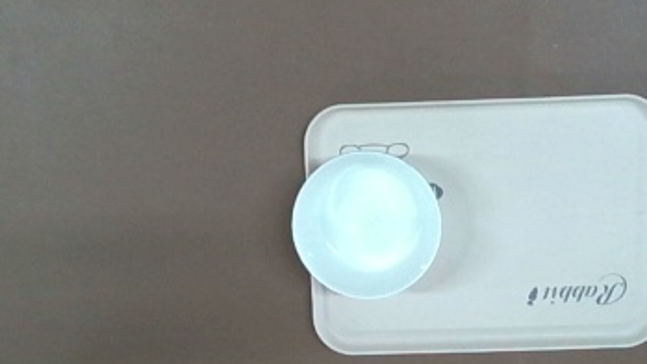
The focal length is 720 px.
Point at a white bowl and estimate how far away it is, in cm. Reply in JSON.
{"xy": [364, 210], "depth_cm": 61.1}
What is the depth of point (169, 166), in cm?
63.1
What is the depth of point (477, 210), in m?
0.62
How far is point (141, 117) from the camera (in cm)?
62.8
